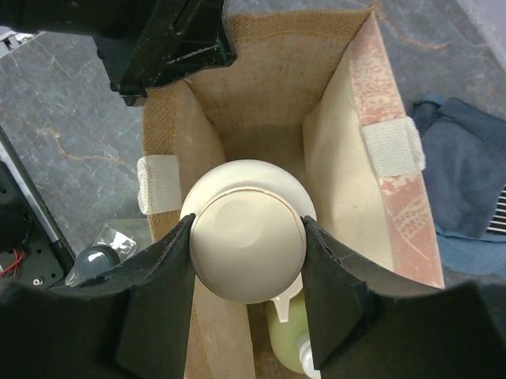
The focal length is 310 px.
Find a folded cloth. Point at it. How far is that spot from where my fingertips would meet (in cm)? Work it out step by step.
Where the fingertips would meet: at (249, 225), depth ≈ 14.9 cm
Folded cloth: at (466, 181), depth ≈ 41.1 cm
Ahead = object depth - fingertip depth = 41.1 - 14.9 = 26.2 cm
Right of the fingertips ≈ 28.9 cm
Down from the fingertips ≈ -2.8 cm
Distance = sqrt(ahead^2 + right^2 + down^2) = sqrt(26.2^2 + 28.9^2 + (-2.8)^2) = 39.1 cm
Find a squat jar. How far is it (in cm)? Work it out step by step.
Pixel: (247, 237)
Opposite edges: (222, 299), (272, 165)
Span in pixels = sqrt((272 - 222)^2 + (299 - 165)^2) = 143 px
Actual span ≈ 6.2 cm
Distance = focal length * actual span / span in pixels = 310 * 6.2 / 143 = 13.4 cm
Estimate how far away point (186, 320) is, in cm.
11.2
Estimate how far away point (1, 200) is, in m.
0.435
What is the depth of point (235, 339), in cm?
26.0
